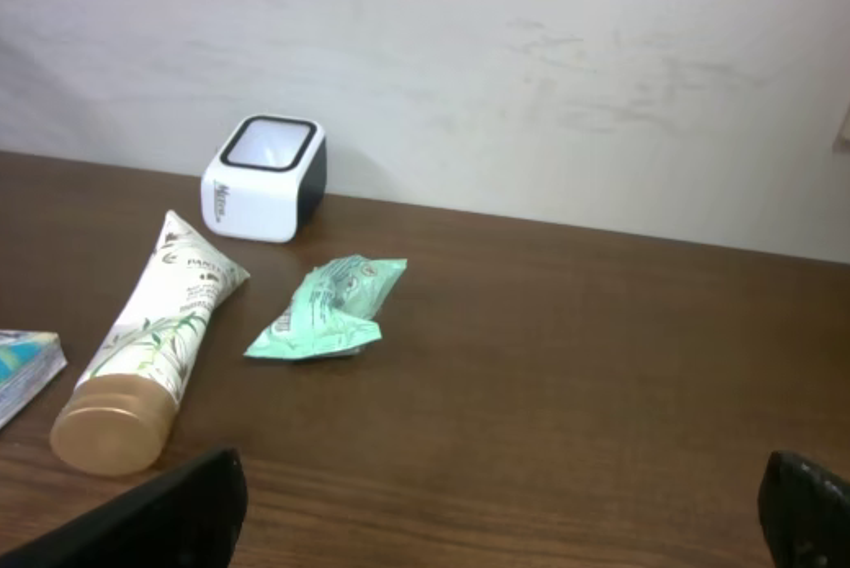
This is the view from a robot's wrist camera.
Prompt: Would the gripper still be short of the gold cap at (110, 429) after advancing 7.8 inches in the direction it points?
Response: no

Prompt: does the tool need to go right to center on the gold cap at (110, 429)
Response: no

Prompt: Sideways adjustment for the green packet at (326, 326)? (in inches) Number only. Positive means right.
Response: -4.6

Prompt: Tell me the distance from the viewpoint to the green packet at (326, 326). (in inches) Number only.
Response: 13.8

